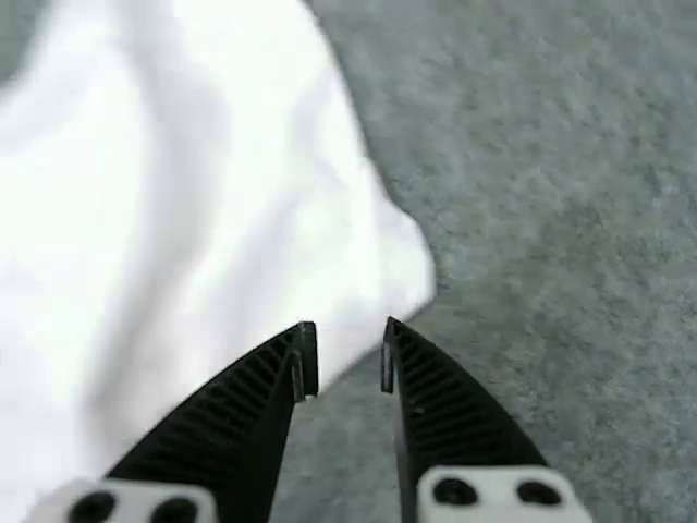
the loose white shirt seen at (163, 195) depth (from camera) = 17.9 cm
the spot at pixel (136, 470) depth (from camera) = 8.2 cm
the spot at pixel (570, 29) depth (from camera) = 19.4 cm
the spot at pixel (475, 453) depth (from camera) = 8.4 cm
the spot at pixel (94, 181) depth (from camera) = 17.6 cm
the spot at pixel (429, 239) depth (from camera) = 19.5 cm
